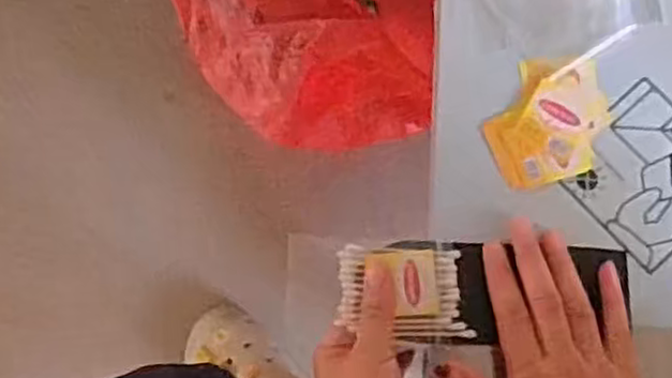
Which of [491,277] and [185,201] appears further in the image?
[185,201]

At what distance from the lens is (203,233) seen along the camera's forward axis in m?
0.974

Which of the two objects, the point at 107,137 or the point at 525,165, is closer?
the point at 525,165

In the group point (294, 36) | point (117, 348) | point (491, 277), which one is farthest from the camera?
point (117, 348)

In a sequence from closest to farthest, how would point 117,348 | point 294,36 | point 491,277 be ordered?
point 491,277
point 294,36
point 117,348

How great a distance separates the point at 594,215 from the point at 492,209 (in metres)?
0.064

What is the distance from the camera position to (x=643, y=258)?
0.474 m

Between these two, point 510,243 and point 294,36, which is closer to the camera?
point 510,243

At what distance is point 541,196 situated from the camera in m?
0.476

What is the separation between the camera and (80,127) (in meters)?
0.993

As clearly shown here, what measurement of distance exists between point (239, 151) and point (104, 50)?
22.5 cm

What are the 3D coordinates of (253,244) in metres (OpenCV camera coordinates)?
(-0.105, 0.071, 0.962)

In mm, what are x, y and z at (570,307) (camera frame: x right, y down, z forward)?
(138, 70, 449)

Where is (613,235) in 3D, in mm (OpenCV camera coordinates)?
(172, 29, 475)

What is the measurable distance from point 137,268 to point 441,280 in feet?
1.961

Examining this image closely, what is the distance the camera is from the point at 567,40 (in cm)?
50.3

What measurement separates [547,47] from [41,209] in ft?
2.348

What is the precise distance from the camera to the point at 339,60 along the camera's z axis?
0.798 metres

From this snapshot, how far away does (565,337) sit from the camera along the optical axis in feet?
1.429

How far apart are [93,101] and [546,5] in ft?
2.188

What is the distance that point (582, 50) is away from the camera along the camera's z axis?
0.500 meters

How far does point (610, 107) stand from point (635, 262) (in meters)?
0.100

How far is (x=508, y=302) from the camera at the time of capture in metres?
0.451
